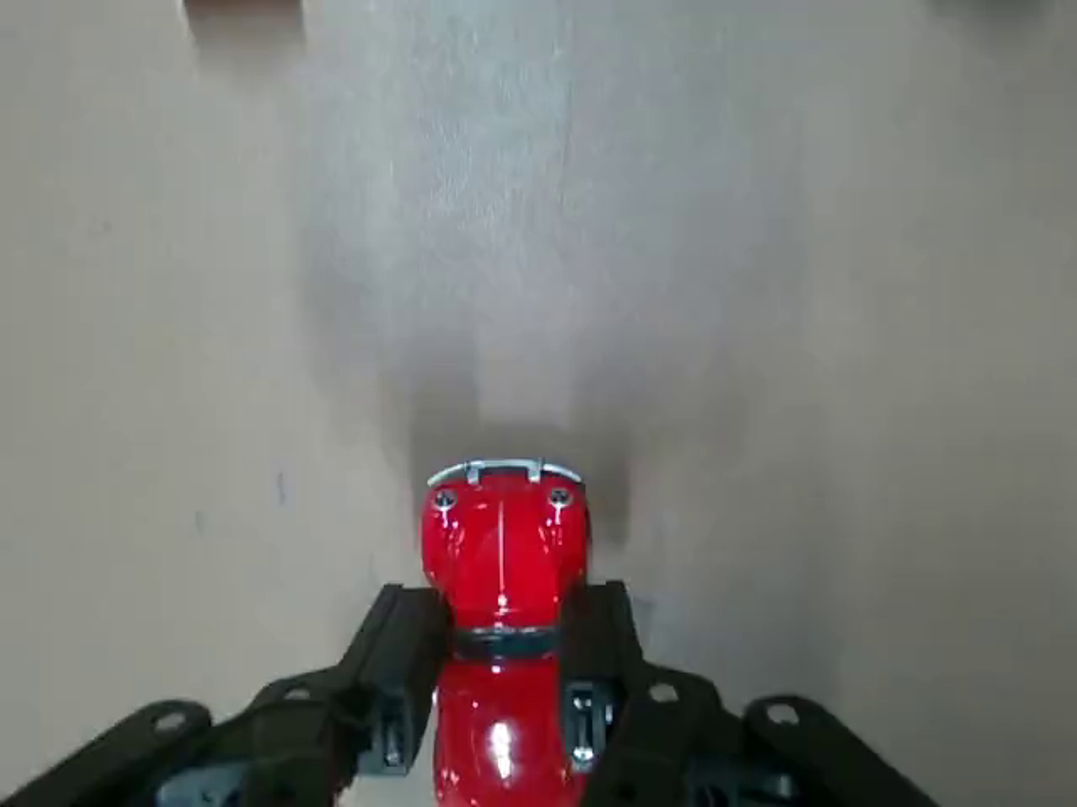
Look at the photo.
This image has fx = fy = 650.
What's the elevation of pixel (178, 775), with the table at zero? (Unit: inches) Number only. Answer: 4.3
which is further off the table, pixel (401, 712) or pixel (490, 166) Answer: pixel (401, 712)
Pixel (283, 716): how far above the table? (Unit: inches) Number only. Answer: 4.0
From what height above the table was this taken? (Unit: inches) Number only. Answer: 7.5
